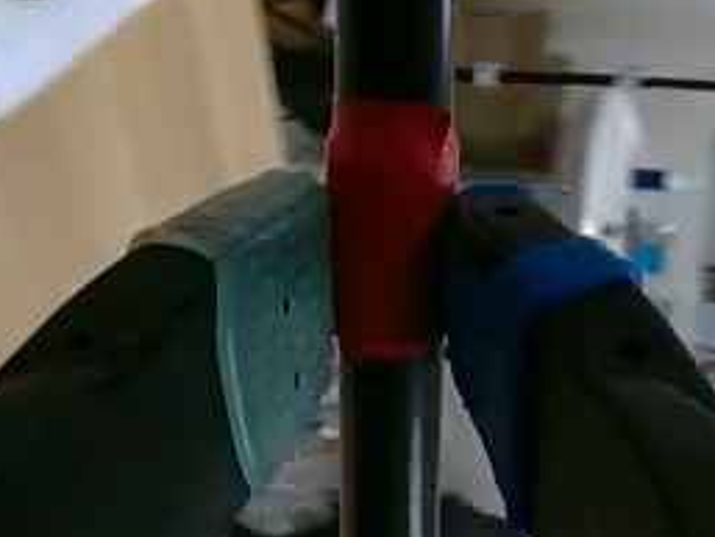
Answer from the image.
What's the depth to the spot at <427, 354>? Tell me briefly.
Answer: From the lens, the spot at <427, 354> is about 12.8 centimetres away.
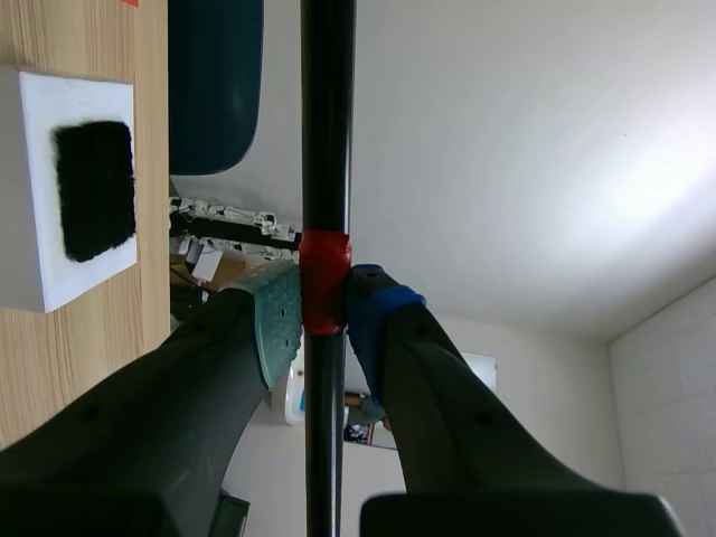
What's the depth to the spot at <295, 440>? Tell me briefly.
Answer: From the lens, the spot at <295, 440> is about 249.7 centimetres away.
